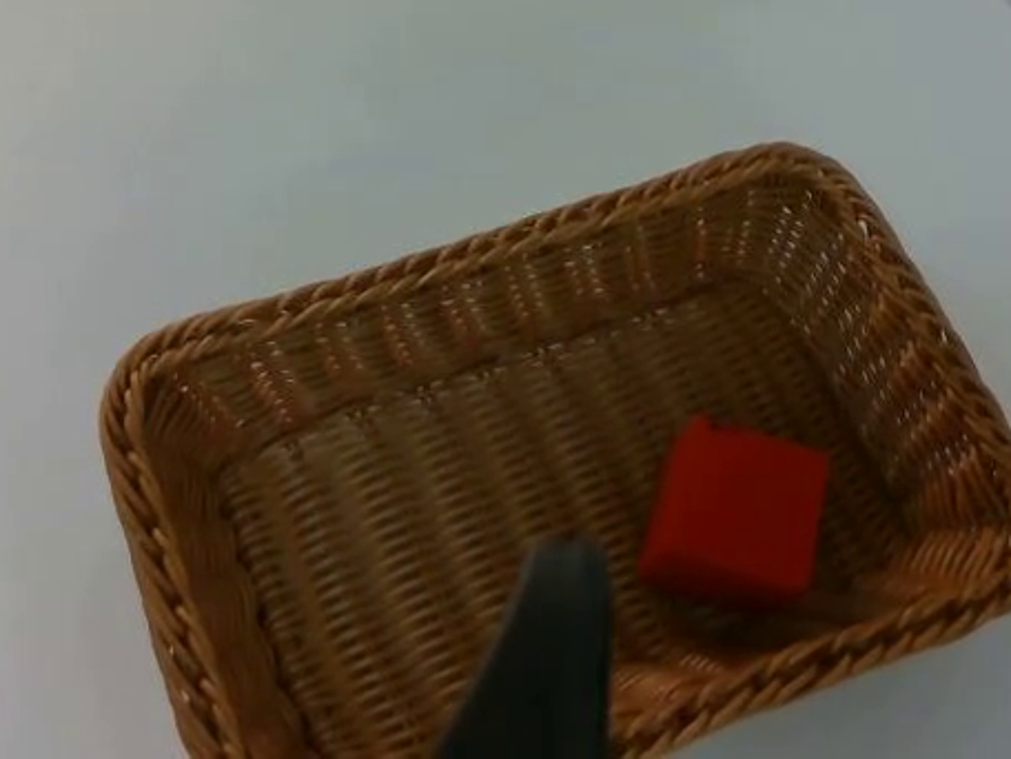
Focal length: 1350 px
1. Would you be wrong to say the cube near x=728, y=511 is in neither the centre nor the right of the picture?
yes
2. Suppose the image is cut in two down the middle and only the right piece is saved. Is the cube near x=728, y=511 in the saved piece?
yes
